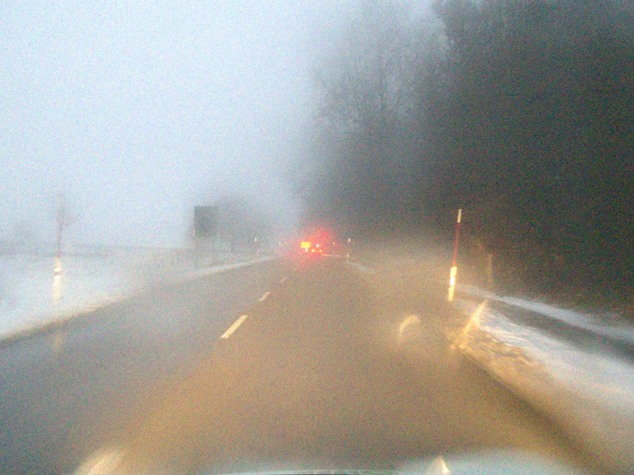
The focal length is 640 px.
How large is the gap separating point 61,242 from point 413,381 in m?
9.95

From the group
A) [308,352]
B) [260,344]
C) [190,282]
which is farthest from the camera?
[190,282]

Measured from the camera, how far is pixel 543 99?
13.7m

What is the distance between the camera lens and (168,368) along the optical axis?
7500 mm

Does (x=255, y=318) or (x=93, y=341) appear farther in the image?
(x=255, y=318)

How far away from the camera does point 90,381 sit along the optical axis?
6.78 m

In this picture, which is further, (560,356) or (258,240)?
(258,240)

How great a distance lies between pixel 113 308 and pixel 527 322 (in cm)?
891

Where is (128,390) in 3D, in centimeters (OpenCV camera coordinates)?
(-193, 150, 656)

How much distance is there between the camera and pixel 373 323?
12.0 metres

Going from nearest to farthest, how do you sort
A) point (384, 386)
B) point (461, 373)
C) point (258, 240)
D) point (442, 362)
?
point (384, 386), point (461, 373), point (442, 362), point (258, 240)

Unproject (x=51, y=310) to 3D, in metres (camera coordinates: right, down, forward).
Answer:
(-5.28, 1.38, 12.70)

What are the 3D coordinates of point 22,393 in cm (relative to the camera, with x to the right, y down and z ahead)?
(-303, 153, 659)

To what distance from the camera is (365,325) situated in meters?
11.6

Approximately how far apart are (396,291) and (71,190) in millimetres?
10016

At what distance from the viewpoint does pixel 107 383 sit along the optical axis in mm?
6699

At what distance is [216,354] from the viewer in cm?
848

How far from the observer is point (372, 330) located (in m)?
11.0

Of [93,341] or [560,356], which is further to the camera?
[93,341]

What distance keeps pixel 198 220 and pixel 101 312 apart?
2832 centimetres

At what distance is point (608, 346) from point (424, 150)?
1688 cm

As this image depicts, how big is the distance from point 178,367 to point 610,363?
548 cm

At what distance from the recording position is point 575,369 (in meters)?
7.35
